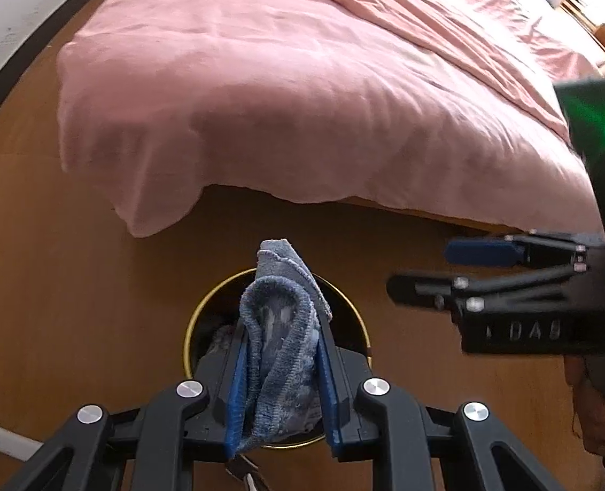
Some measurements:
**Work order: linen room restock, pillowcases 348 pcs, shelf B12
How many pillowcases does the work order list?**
348 pcs

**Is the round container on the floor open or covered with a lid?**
Open, with no lid

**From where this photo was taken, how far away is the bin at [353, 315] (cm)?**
In camera coordinates, the bin at [353, 315] has a depth of 44.6cm.

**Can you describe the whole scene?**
A black gripper with blue pads holds a crumpled blue-grey cloth over a round, dark container with a yellow rim on a brown floor. Behind it is a bed with a pink cover hanging over the edge. Part of another similar gripper and someone's fingers are visible on the right.

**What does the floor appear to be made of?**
The floor appears to be made of wood or a wood-look laminate.

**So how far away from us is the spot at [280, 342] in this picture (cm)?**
The camera is separated from the spot at [280, 342] by 10.4cm.

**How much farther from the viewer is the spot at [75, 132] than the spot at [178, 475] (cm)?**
Behind the spot at [178, 475], at a greater camera distance, sits the spot at [75, 132], by 25.5cm.

